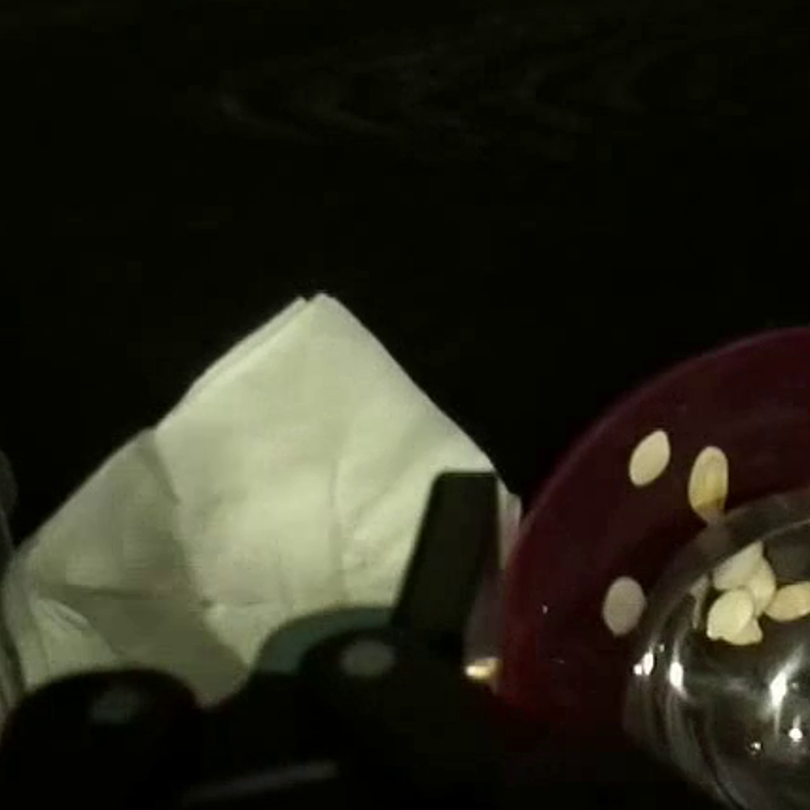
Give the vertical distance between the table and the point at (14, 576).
1.8 centimetres
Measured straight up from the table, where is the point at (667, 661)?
1.6 centimetres
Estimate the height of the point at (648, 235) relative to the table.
0.0 centimetres
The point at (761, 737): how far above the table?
3.1 centimetres
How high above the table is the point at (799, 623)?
2.3 centimetres
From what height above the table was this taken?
34.1 centimetres
